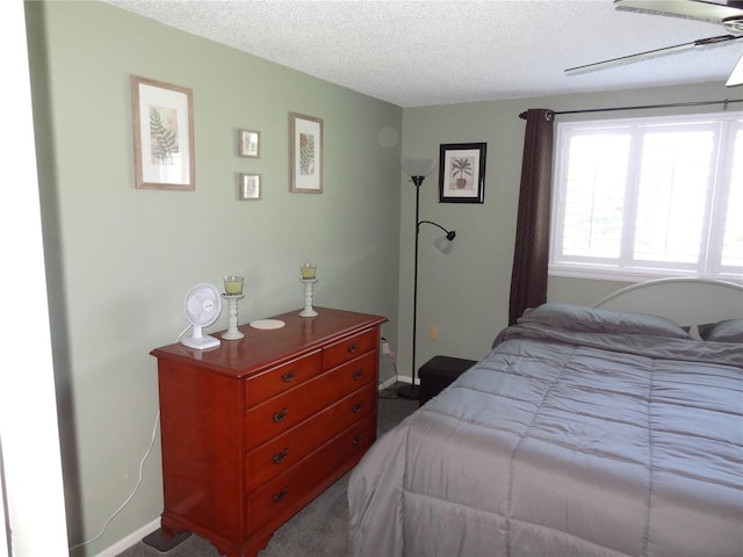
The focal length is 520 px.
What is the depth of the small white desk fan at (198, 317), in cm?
237.7
